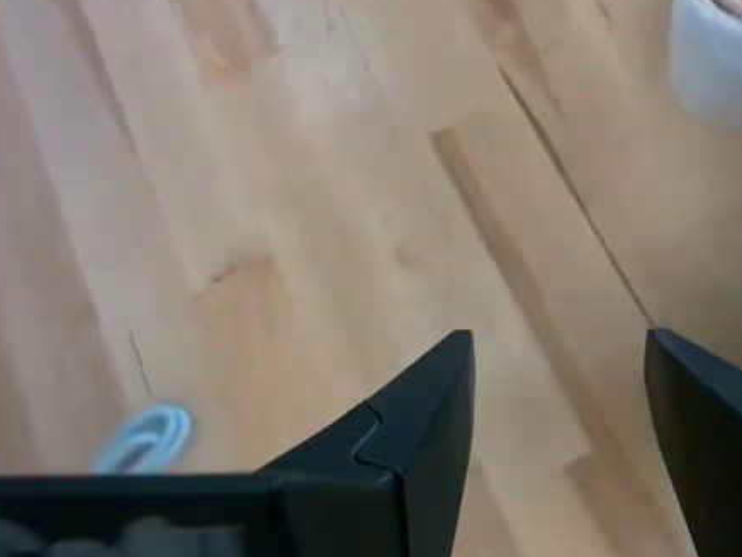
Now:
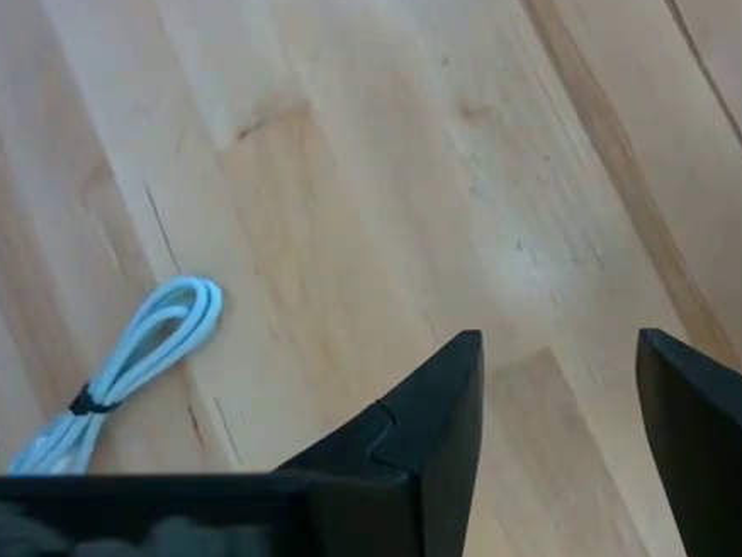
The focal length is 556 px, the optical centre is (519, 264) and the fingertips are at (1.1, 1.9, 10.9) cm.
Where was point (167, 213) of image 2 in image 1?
[144, 347]
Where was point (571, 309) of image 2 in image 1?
[486, 421]
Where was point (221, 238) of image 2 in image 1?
[193, 369]
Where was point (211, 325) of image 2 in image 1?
[180, 448]
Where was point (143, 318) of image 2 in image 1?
[117, 444]
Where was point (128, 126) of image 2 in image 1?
[114, 272]
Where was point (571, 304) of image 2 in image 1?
[486, 417]
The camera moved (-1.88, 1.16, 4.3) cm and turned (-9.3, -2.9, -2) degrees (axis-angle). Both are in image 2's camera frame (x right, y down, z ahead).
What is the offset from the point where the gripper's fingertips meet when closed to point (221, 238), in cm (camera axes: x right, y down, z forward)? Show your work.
Match in image 1: (193, 369)
Lens distortion: small, but the parallax is too slight for a reliable depth
Estimated depth: about 21.6 cm
Right of the camera = (x - centre x) * depth / focal length = (221 - 519) * 21.6 / 556 = -11.6 cm
Down from the camera = (y - centre y) * depth / focal length = (238 - 264) * 21.6 / 556 = -1.0 cm
Offset = (right, down, depth) - fingertips = (-11.6, -1.0, 21.6) - (1.1, 1.9, 10.9) = (-12.7, -2.9, 10.7) cm
Would the fingertips close on that exact spot? no
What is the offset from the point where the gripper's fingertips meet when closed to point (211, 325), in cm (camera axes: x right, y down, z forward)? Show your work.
Match in image 1: (180, 448)
Lens distortion: small, but the parallax is too slight for a reliable depth
Estimated depth: about 20.7 cm
Right of the camera = (x - centre x) * depth / focal length = (211 - 519) * 20.7 / 556 = -11.5 cm
Down from the camera = (y - centre y) * depth / focal length = (325 - 264) * 20.7 / 556 = 2.3 cm
Offset = (right, down, depth) - fingertips = (-11.5, 2.3, 20.7) - (1.1, 1.9, 10.9) = (-12.6, 0.4, 9.8) cm
Would the fingertips close on that exact spot? no
